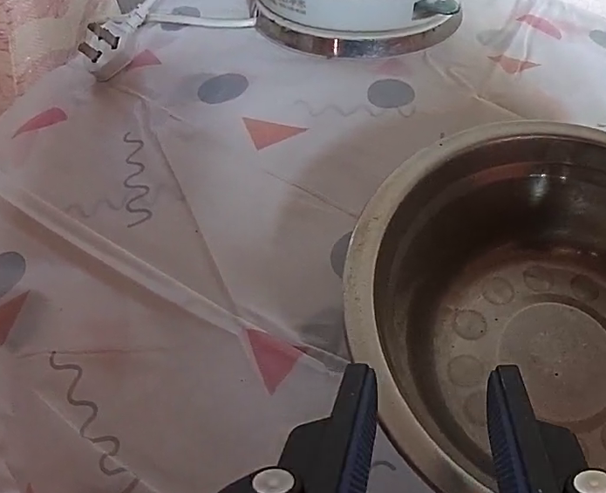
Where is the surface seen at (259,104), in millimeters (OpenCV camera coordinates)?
(-27, -81, 301)

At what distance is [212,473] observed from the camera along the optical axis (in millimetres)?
179

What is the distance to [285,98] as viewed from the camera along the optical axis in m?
0.304

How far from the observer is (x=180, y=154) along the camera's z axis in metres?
0.280

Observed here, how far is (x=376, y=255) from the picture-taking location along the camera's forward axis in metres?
0.172

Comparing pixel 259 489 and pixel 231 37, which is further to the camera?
pixel 231 37

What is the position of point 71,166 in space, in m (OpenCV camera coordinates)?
(-0.133, -0.043, 0.282)

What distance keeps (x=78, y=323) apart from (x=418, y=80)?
233mm

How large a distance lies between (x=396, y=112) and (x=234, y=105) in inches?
3.69

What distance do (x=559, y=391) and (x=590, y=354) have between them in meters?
0.024

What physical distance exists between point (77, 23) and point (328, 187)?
15.05 inches

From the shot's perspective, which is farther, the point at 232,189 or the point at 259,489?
the point at 232,189

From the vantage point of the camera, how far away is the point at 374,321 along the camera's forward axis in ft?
0.518

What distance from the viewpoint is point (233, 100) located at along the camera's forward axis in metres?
0.305

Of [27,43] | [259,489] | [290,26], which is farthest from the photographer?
[27,43]

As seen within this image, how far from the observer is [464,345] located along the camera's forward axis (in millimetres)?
204

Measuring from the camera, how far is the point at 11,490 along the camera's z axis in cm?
17.5
